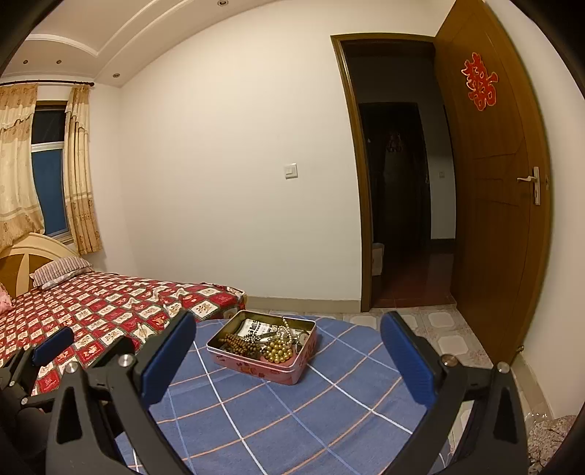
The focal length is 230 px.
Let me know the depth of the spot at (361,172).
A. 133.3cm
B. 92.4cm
A
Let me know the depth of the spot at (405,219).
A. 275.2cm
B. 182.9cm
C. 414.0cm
A
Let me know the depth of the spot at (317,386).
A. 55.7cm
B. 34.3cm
B
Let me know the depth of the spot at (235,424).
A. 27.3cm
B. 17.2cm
A
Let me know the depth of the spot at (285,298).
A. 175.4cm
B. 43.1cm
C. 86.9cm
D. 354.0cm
A
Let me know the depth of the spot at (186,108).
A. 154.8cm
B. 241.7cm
A
